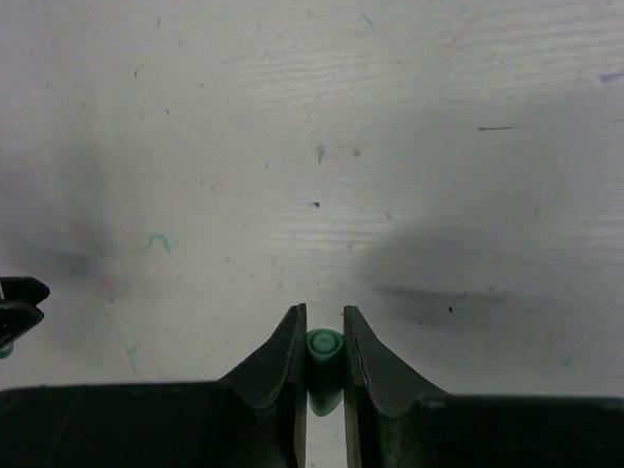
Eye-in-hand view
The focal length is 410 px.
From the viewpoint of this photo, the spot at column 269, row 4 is 155 mm away.
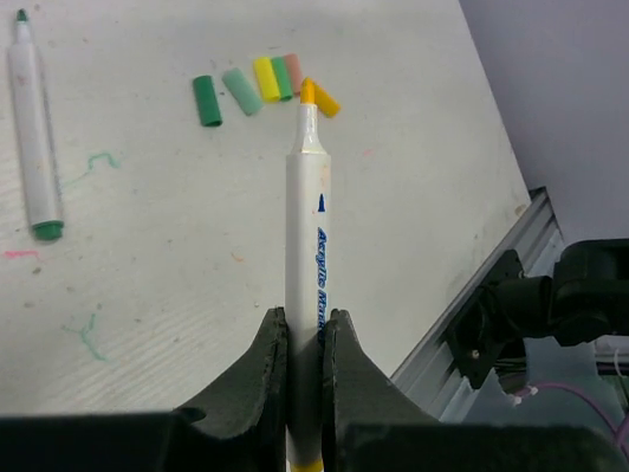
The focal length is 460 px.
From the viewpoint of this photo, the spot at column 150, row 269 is 255 mm away.
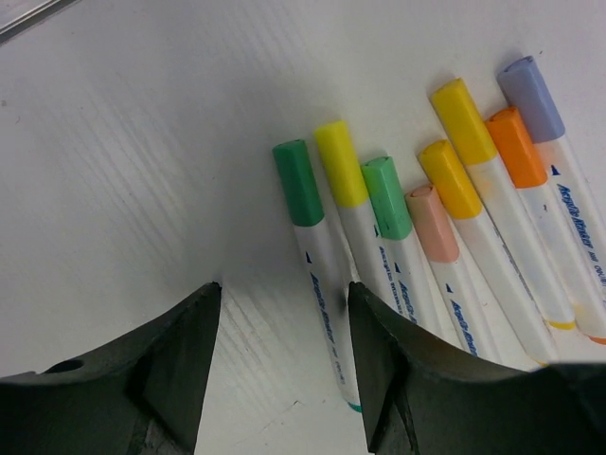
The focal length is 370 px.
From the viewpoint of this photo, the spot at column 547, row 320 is 167 mm away.
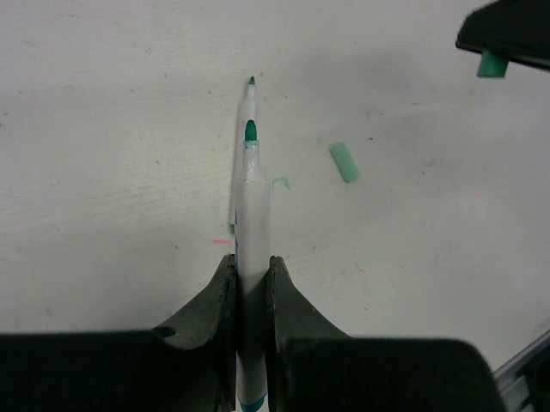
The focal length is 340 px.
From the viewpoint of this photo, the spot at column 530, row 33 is 145 mm away.
